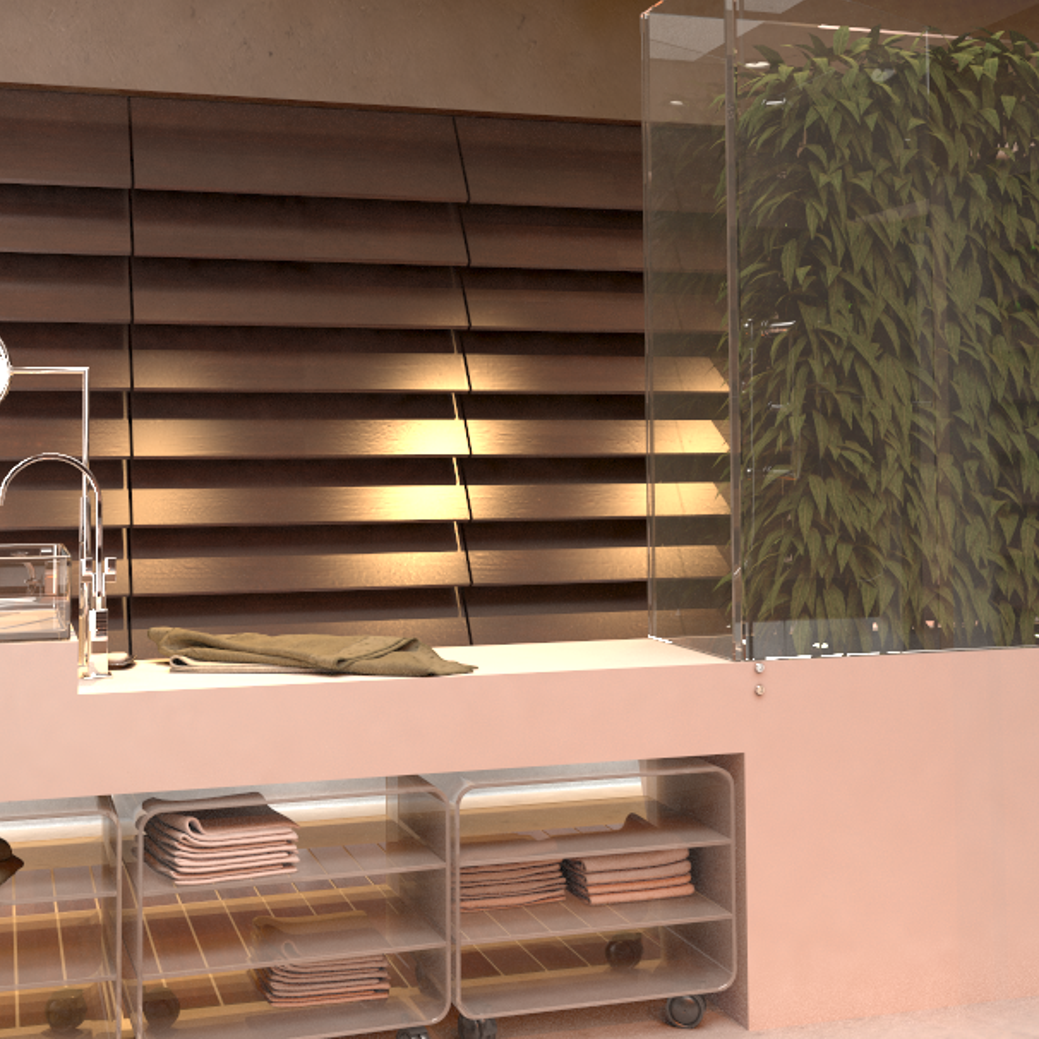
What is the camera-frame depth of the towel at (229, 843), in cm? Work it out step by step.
Edge pixels: (144, 851), (297, 837)
Physical size across the view ≈ 24.4 cm
Size in the image = √((297 - 144)² + (851 - 837)²) = 154 px
Focal length ≈ 1520 px
Depth = focal length · physical size / size in the image = 1520 · 24.4 / 154 = 240.8 cm
